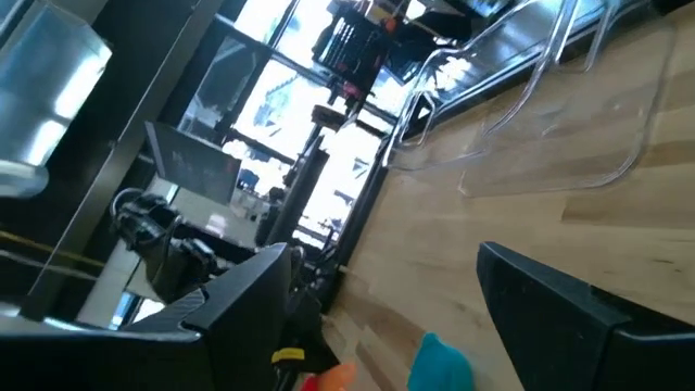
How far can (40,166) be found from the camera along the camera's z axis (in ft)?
8.69

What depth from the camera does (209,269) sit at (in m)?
0.43

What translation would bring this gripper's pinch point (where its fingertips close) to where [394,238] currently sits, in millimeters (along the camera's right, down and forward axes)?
(57, 51, 480)

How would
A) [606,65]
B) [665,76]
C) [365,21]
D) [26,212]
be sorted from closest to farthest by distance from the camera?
[665,76], [606,65], [365,21], [26,212]

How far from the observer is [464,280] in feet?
1.20

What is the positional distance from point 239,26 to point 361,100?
1953mm

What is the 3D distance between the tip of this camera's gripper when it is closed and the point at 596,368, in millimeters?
59

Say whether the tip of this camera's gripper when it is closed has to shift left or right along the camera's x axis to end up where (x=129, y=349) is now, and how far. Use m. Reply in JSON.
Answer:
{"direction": "left", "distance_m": 0.037}

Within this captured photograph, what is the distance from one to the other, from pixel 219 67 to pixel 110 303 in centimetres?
261.3

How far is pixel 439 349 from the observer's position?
30.2 centimetres

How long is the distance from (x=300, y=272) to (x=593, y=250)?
60.4 cm

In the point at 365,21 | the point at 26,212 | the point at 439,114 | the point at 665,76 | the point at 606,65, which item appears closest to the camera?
the point at 665,76

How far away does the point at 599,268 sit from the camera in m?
0.24

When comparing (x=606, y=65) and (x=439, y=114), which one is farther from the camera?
(x=439, y=114)

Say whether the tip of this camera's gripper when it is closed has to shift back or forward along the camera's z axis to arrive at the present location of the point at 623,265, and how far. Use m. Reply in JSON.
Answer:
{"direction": "forward", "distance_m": 0.115}

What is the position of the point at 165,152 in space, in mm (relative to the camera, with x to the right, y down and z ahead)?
(-710, -166, 1322)

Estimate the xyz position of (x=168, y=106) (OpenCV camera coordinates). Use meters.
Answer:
(-1.923, -0.930, 3.639)

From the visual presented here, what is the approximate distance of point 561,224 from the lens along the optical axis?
28.4cm

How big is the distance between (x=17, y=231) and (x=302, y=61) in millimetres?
3232

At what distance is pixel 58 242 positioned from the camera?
335.7cm

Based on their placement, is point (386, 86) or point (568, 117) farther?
point (386, 86)

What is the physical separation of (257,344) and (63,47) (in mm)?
3613

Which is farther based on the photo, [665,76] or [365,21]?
[365,21]

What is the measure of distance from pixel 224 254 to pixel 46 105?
3.03m

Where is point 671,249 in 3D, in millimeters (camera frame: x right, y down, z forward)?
(185, 31, 204)

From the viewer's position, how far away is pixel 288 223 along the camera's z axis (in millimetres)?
1197

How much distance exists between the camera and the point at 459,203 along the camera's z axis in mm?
447
